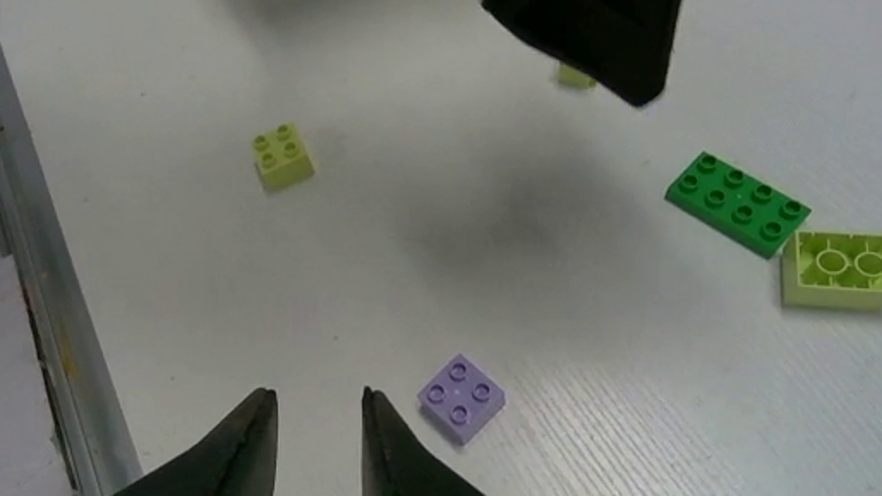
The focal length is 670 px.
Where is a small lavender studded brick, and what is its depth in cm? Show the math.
Position in the image: (462, 399)
Opposite edges: (437, 424), (485, 375)
Size in the image = √((485 − 437)² + (424 − 375)²) = 69 px
Physical size ≈ 3.5 cm
Depth = focal length × physical size ÷ size in the image = 670 × 3.5 ÷ 69 = 34.0 cm
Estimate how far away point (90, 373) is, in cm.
42.6
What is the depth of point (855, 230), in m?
0.344
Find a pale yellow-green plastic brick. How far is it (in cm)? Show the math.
Position in the image: (283, 162)
Opposite edges: (270, 132), (292, 184)
Size in the image = √((292 − 270)² + (184 − 132)²) = 56 px
Physical size ≈ 3.7 cm
Depth = focal length × physical size ÷ size in the image = 670 × 3.7 ÷ 56 = 44.3 cm
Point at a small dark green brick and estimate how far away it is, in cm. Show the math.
Position in the image: (718, 193)
Opposite edges: (685, 173), (790, 235)
Size in the image = √((790 − 685)² + (235 − 173)²) = 122 px
Physical size ≈ 6.1 cm
Depth = focal length × physical size ÷ size in the image = 670 × 6.1 ÷ 122 = 33.5 cm
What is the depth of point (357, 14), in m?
0.492
